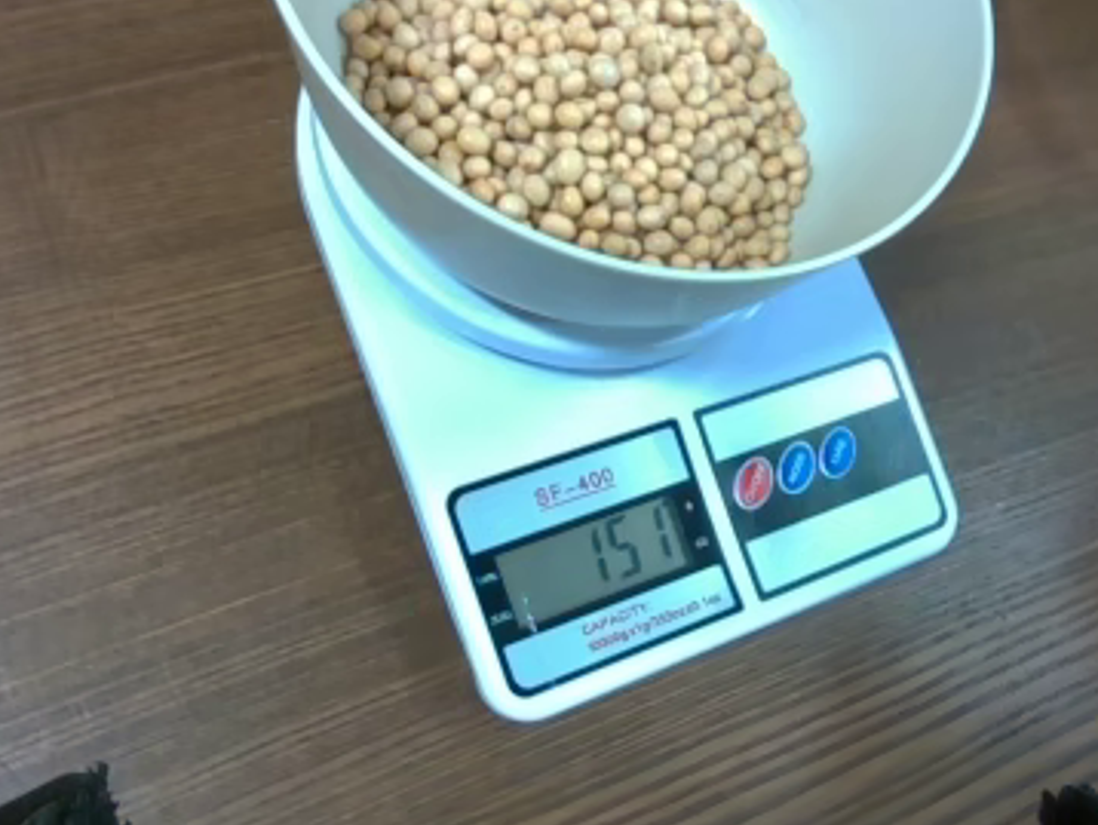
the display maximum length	0.05 m
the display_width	0.02 m
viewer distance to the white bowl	0.26 m
